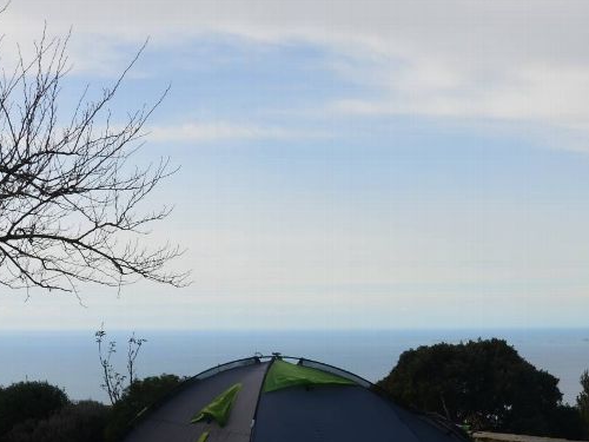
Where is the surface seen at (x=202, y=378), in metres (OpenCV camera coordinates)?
(-0.66, 1.14, 7.02)

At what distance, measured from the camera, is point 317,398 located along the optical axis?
660 centimetres

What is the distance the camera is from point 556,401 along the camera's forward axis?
11929 mm

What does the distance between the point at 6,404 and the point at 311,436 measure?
7.51m

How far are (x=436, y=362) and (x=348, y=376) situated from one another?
5474 mm

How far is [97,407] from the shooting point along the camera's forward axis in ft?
41.6

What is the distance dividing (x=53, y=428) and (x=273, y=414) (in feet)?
21.8

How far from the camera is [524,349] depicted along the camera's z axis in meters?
12.8

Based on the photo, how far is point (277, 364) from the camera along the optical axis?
6.82 metres

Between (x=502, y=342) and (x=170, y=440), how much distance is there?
268 inches

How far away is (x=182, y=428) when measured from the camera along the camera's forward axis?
6652 millimetres

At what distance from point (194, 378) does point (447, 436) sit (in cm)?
196

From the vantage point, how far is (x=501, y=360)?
1210cm

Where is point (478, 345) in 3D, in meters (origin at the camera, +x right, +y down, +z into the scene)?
(2.42, 1.64, 12.33)

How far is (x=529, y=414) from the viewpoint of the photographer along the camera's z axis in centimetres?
1164

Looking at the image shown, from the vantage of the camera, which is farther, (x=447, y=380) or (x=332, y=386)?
(x=447, y=380)

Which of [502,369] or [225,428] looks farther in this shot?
[502,369]

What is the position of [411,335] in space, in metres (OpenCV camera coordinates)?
(1.86, 1.82, 15.04)

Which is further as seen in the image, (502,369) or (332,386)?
(502,369)

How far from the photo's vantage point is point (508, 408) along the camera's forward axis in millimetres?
11734

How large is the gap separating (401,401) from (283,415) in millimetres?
1153
